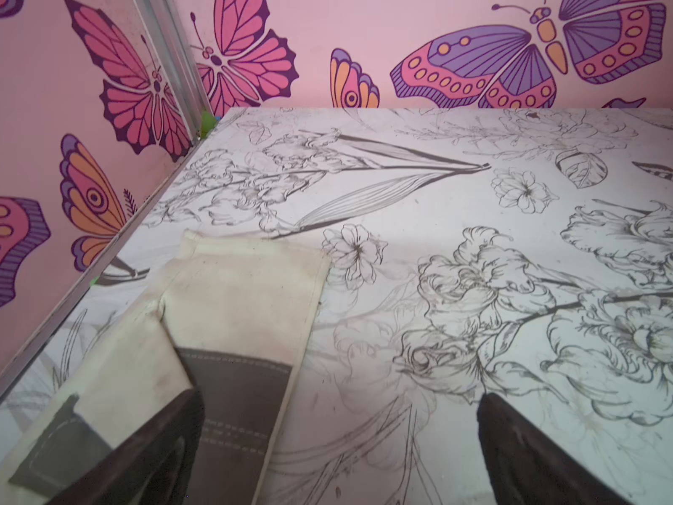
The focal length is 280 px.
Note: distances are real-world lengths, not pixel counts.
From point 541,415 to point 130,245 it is 12.5 inches.
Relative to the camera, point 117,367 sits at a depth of 6.7 inches.
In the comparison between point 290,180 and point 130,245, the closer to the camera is point 130,245.
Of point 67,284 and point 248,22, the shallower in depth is point 67,284.
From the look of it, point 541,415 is 5.9 inches from the camera.
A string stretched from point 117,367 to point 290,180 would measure 7.9 inches.
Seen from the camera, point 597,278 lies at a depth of 7.9 inches.
